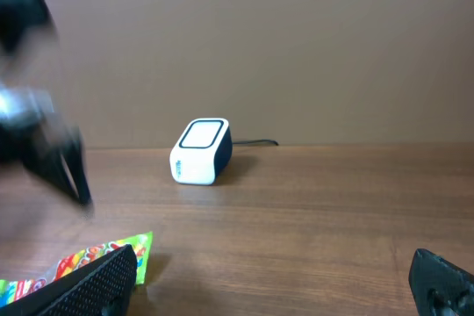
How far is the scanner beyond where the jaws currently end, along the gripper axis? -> Looks like 15.4 in.
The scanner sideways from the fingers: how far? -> I'd say 5.1 in to the left.
